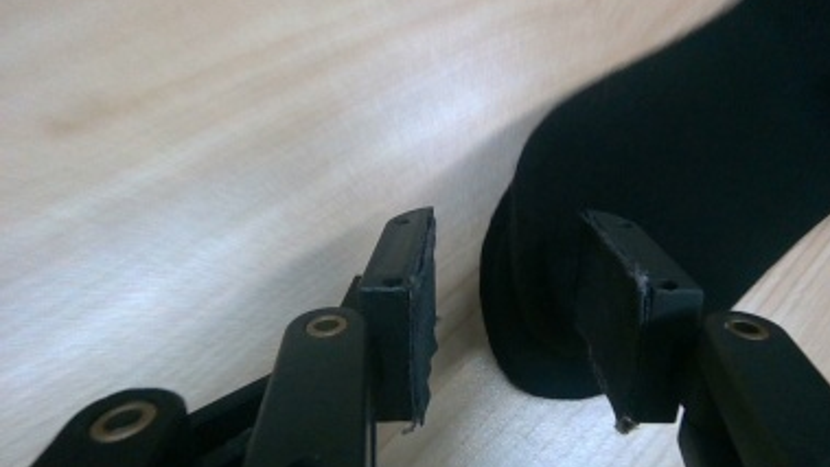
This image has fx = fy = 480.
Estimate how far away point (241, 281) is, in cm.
12.4
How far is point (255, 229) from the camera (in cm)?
12.8
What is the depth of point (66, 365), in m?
0.11
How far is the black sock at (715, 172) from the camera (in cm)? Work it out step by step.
Real span ≈ 8.4 cm
Edge pixels: (642, 59), (773, 262)
Span in pixels = √((773 − 642)² + (262 − 59)²) = 242 px
Depth = focal length × real span / span in pixels = 480 × 8.4 / 242 = 16.7 cm
